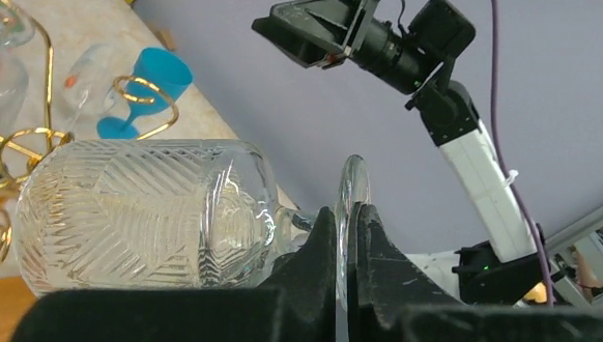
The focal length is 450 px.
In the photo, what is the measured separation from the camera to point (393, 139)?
926 mm

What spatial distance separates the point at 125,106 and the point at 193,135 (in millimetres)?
135

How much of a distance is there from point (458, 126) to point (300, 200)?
599mm

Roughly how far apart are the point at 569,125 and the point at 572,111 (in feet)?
0.09

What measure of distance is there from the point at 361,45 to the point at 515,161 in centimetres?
47.6

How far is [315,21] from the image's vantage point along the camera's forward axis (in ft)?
1.50

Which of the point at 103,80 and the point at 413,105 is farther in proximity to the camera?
the point at 103,80

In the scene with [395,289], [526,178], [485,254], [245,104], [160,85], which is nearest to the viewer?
[395,289]

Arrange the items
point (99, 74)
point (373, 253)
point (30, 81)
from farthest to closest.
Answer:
point (30, 81) → point (99, 74) → point (373, 253)

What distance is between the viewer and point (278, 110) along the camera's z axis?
3.392 feet

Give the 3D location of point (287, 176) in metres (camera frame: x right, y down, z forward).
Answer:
(-0.030, 0.013, 1.073)

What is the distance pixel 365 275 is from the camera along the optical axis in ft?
0.28

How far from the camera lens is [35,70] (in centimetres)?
76.0

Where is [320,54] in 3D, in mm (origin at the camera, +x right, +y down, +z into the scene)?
(23, -132, 502)

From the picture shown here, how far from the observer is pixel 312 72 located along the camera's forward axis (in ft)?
3.17

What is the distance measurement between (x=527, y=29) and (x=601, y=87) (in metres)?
0.16

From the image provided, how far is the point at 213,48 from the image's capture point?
3.495 ft

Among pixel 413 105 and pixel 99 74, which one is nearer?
pixel 413 105

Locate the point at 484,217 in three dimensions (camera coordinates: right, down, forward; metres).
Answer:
(0.233, 0.059, 0.549)

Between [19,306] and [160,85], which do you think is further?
[160,85]

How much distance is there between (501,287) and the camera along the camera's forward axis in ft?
1.78

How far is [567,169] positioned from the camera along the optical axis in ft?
2.52

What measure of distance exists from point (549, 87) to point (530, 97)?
1.40 inches
